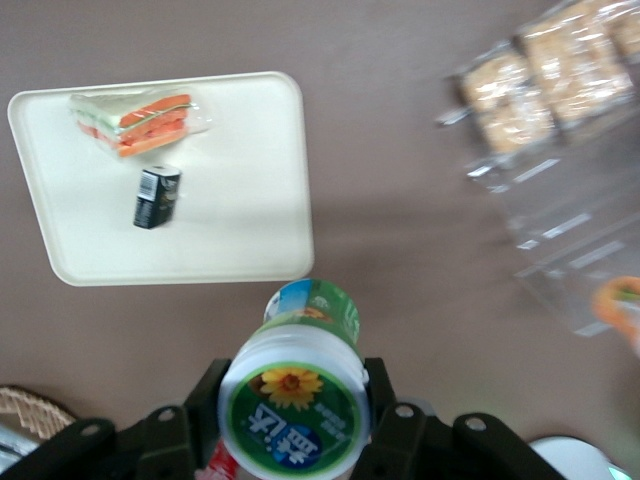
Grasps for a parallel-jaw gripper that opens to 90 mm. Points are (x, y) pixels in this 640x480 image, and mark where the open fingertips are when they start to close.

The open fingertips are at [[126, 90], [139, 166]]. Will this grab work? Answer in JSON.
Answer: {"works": true}

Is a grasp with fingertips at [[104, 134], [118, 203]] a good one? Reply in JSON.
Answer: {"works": false, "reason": "finger_hits_object"}

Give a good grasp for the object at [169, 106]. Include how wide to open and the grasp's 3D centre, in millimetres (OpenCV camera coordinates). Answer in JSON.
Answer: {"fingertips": [[118, 92], [131, 165]], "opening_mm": 82, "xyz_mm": [-231, -129, 444]}

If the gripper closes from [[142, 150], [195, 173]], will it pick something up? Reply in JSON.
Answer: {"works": false, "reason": "slips"}

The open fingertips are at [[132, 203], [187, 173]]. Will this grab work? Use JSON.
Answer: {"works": true}

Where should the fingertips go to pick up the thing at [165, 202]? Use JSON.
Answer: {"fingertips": [[131, 196], [185, 202]]}

